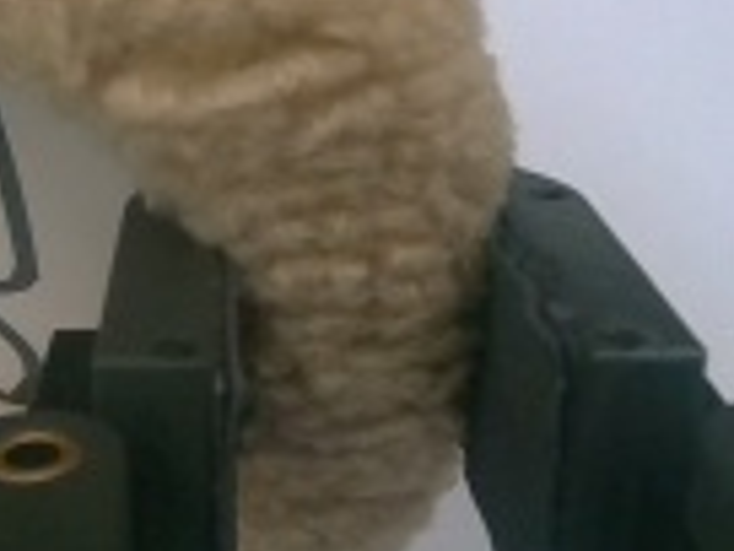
### Compared with pixel (380, 83), is pixel (731, 148) closer to the camera?
No

### Looking at this photo, what's the depth of pixel (650, 467) (centimetres)? Use a full sentence.
The z-distance from the camera to pixel (650, 467) is 7.8 centimetres.

### depth of pixel (553, 67)
I need it in centimetres. Use a full sentence.
The depth at pixel (553, 67) is 20.7 centimetres.

### i need the depth for pixel (234, 2)
I need it in centimetres. Use a full sentence.
Pixel (234, 2) sits 7.5 centimetres from the camera.

